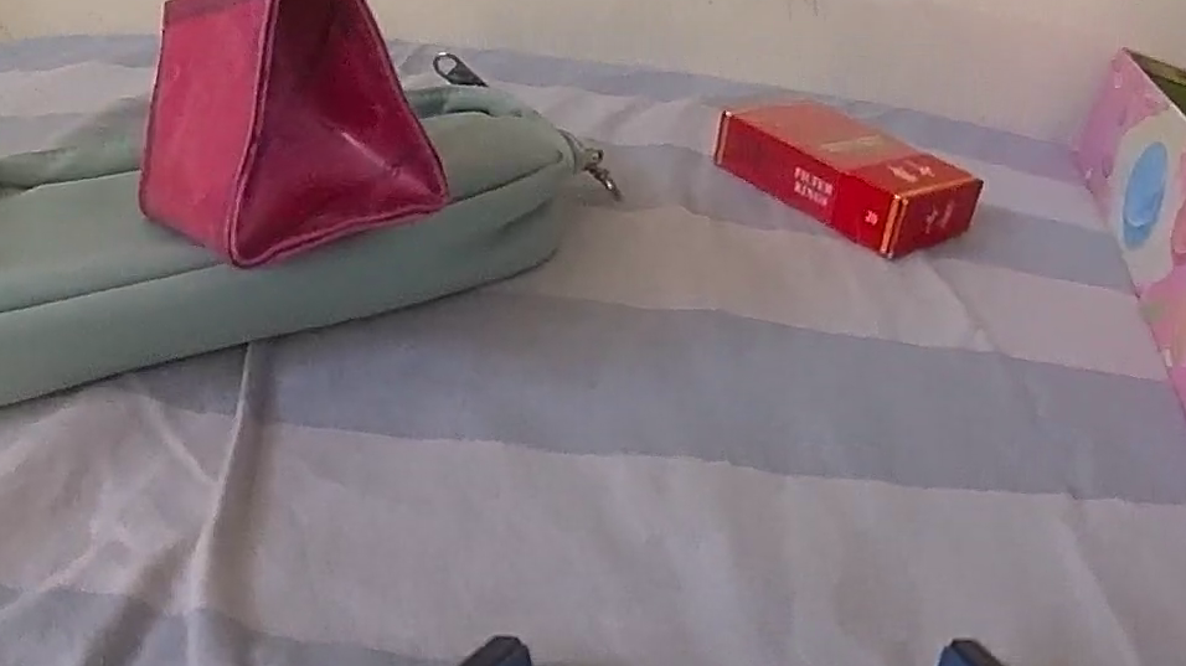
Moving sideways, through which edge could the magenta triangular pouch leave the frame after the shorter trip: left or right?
left

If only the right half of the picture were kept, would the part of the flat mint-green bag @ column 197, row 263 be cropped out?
yes

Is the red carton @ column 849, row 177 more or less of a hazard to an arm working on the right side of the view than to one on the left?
more

